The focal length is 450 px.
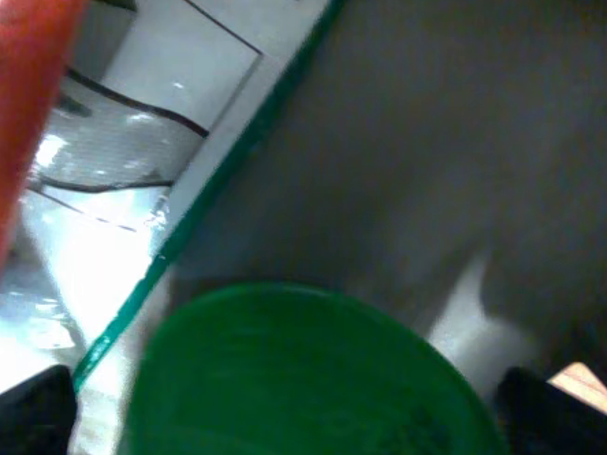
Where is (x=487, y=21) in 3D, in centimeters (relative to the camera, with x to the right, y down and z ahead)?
(3.0, -3.4, 7.4)

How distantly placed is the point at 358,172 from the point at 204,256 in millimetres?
34

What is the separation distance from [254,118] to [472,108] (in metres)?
0.040

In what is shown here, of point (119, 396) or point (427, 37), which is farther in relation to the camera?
point (119, 396)

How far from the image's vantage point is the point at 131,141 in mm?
71

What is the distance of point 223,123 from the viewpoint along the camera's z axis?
7.3 centimetres

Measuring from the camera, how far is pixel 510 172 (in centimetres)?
9.0

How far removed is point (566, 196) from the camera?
0.095 metres

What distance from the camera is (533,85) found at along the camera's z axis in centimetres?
8.2

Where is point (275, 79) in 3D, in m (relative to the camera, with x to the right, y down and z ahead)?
(-0.005, -0.024, 0.071)

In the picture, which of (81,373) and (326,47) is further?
(81,373)

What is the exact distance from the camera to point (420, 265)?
0.323 feet

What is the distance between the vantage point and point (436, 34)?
0.244ft

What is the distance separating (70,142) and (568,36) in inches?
3.33

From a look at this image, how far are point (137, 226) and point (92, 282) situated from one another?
1.6 centimetres

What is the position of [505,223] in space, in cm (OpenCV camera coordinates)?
(4.3, -0.1, 9.6)

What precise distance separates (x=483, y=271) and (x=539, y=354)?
0.110ft

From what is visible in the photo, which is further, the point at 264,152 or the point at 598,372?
the point at 598,372

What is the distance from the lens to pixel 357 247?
0.094 metres

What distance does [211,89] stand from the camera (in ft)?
0.225
